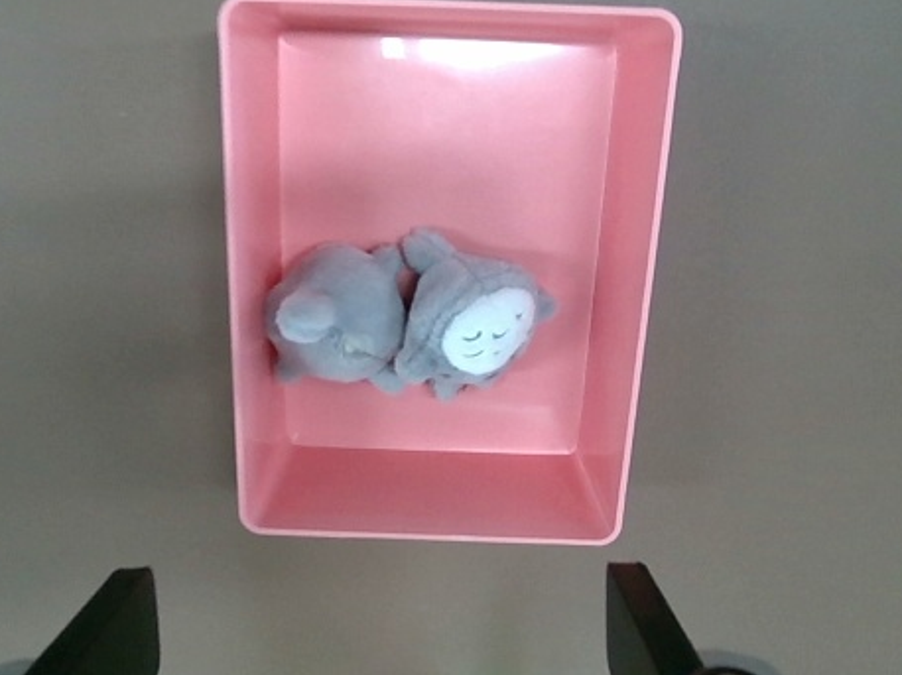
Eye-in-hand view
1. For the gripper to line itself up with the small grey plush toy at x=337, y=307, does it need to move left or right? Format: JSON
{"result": "left"}
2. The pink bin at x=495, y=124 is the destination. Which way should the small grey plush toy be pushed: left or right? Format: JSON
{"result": "right"}
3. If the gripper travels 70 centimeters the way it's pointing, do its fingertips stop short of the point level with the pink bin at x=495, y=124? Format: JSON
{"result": false}
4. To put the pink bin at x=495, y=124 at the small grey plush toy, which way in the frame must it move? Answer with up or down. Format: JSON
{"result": "down"}
